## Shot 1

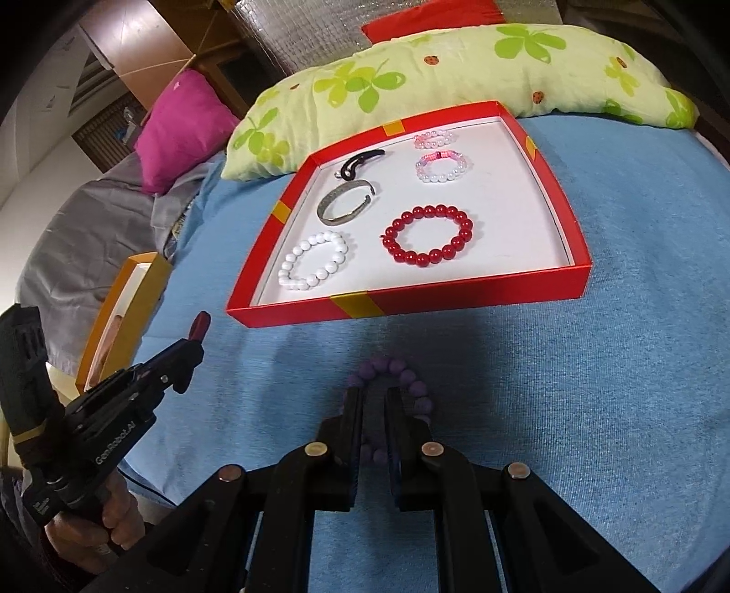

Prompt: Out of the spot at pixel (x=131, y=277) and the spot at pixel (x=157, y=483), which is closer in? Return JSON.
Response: {"answer": "spot at pixel (x=157, y=483)"}

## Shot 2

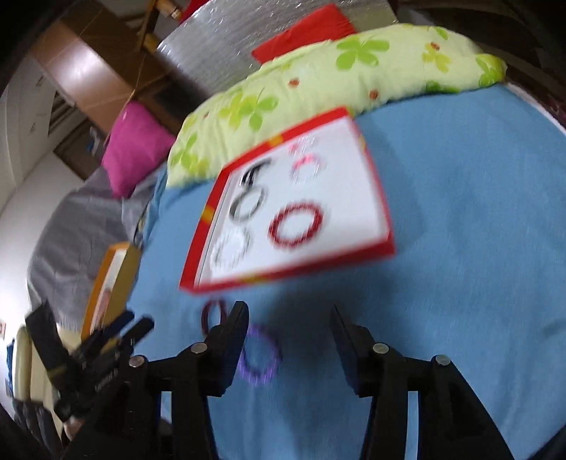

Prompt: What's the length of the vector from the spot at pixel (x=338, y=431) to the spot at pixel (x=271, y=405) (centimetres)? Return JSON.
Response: {"answer_cm": 6.4}

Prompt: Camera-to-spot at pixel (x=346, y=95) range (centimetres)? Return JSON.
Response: {"answer_cm": 27.7}

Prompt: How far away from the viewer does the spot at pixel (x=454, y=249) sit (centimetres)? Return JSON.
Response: {"answer_cm": 13.8}

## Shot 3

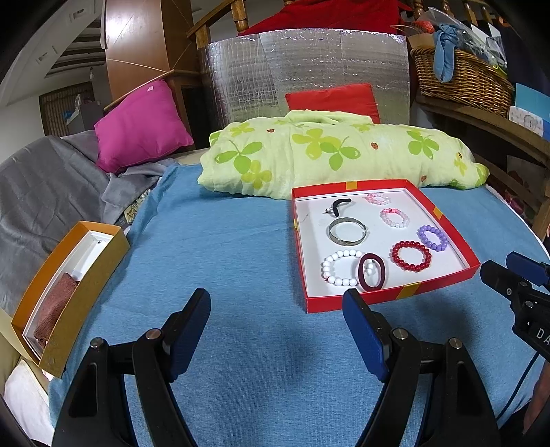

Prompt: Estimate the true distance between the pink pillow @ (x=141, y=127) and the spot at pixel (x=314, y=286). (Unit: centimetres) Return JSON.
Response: {"answer_cm": 77.1}

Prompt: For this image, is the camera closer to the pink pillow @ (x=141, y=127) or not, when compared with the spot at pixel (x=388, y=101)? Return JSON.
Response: {"answer": true}

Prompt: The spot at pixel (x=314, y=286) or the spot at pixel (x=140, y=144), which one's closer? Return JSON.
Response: {"answer": "spot at pixel (x=314, y=286)"}

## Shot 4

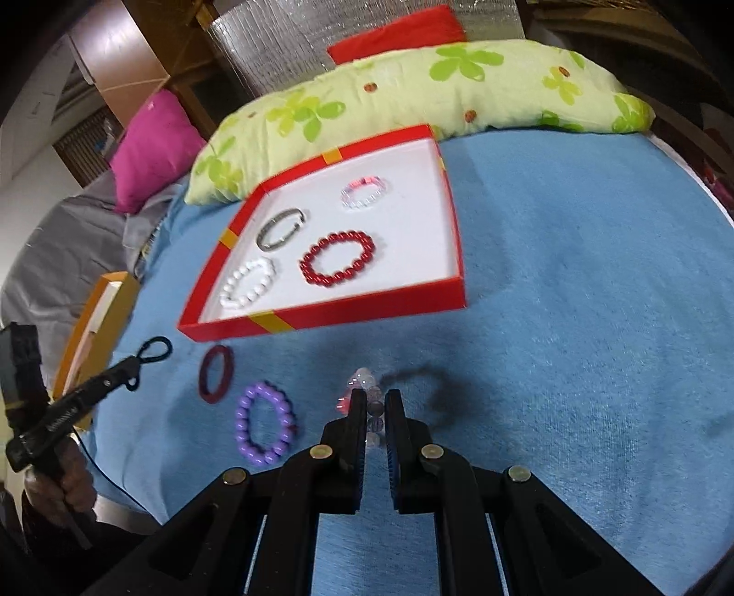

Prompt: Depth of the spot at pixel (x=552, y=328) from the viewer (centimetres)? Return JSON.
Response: {"answer_cm": 14.0}

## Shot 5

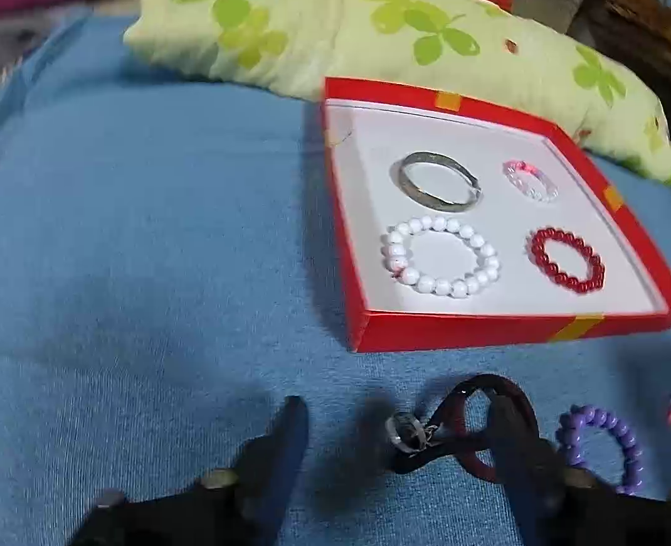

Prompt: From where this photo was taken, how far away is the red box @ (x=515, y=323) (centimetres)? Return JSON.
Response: {"answer_cm": 17.2}

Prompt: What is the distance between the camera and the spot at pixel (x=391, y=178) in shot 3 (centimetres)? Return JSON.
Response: {"answer_cm": 41.1}

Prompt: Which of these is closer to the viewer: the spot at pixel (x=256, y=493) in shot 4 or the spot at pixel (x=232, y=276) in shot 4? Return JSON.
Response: {"answer": "spot at pixel (x=256, y=493) in shot 4"}

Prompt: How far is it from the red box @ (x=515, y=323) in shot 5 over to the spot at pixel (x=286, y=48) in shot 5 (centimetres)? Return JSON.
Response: {"answer_cm": 31.8}

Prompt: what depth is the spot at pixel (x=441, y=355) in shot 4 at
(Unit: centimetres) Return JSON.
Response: {"answer_cm": 15.9}

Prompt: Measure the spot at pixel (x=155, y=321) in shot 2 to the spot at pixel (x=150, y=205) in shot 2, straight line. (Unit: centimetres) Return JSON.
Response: {"answer_cm": 47.8}

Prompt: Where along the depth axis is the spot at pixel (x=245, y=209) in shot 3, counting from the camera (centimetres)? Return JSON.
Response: {"answer_cm": 44.4}

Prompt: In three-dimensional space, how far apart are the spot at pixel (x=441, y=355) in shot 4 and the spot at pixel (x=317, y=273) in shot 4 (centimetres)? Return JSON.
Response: {"answer_cm": 12.8}

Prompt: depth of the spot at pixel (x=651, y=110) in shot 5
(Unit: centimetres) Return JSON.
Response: {"answer_cm": 38.8}

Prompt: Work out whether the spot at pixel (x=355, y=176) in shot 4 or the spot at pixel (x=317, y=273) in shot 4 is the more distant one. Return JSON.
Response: {"answer": "spot at pixel (x=355, y=176) in shot 4"}

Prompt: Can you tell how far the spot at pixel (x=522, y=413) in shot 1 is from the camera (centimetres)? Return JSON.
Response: {"answer_cm": 11.8}

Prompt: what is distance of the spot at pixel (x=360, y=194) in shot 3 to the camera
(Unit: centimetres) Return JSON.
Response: {"answer_cm": 41.1}

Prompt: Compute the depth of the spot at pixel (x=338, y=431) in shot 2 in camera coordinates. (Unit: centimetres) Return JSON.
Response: {"answer_cm": 11.8}

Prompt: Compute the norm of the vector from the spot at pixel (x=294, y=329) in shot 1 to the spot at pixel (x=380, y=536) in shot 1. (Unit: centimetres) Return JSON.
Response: {"answer_cm": 16.0}

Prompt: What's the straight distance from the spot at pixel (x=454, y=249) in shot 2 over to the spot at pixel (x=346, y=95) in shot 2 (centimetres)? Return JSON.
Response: {"answer_cm": 28.8}

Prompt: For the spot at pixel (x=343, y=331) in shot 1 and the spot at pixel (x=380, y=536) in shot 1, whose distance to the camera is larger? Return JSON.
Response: {"answer": "spot at pixel (x=343, y=331) in shot 1"}

